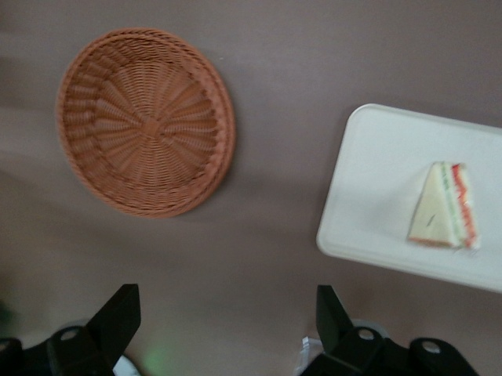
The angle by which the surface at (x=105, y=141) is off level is 1°.
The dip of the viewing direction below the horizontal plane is 76°.
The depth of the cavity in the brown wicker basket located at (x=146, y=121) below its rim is 4.5 centimetres.
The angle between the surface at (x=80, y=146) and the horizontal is 55°.
